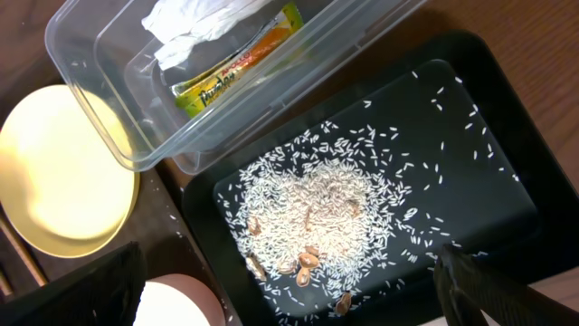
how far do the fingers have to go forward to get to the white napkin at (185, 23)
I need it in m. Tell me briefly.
I'd say 0.217 m.
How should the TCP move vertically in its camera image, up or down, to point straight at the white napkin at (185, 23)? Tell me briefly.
Go up to aim at the white napkin at (185, 23).
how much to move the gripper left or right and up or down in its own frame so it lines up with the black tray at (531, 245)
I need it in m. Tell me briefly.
Shift 0.194 m to the right and 0.086 m down.
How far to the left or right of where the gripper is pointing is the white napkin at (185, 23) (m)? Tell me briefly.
0.092 m to the left, more or less.
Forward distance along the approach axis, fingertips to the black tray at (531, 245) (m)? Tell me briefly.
Around 0.112 m to go.
